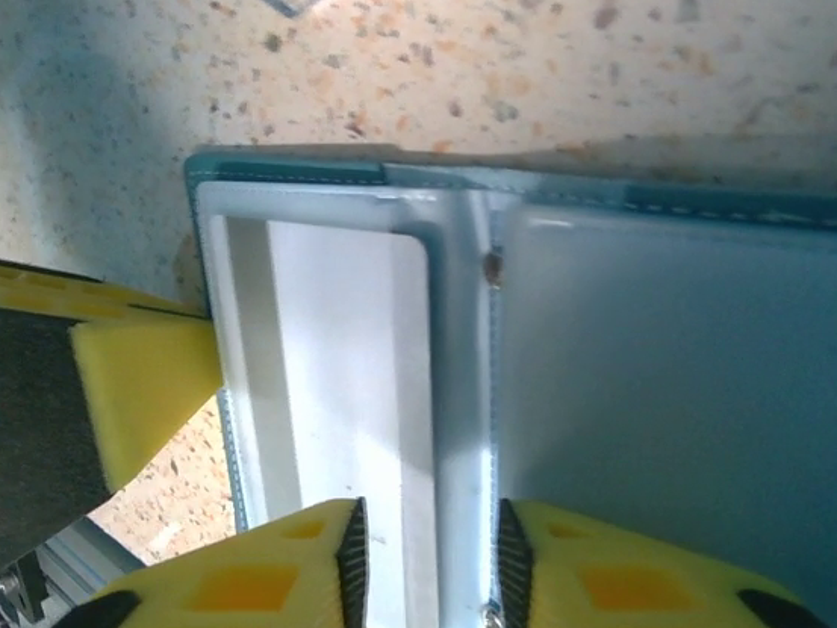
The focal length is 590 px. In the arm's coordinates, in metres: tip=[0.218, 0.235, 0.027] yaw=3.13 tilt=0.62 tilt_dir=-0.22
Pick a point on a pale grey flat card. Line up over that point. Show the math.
Pale grey flat card: pixel (348, 395)
Where the gripper would land: (472, 490)
Offset right in the picture: about -0.025 m
Offset up in the picture: about 0.012 m
Picture right, in the arm's axes = (cos(yaw), sin(yaw)) = (cos(3.13), sin(3.13)) = (-1.000, 0.012)
Picture up, in the arm's axes = (-sin(yaw), cos(yaw)) = (-0.012, -1.000)
Move = offset right * picture right + offset up * picture up = -0.025 * (-1.000, 0.012) + 0.012 * (-0.012, -1.000) = (0.025, -0.012) m
Target = tip + move = (0.218, 0.235) + (0.025, -0.012) = (0.243, 0.223) m
Length of the move = sqrt(0.025^2 + (-0.012)^2) = 0.028 m
Already lined up (within 0.02 m)? 0.028 >= 0.02, so no
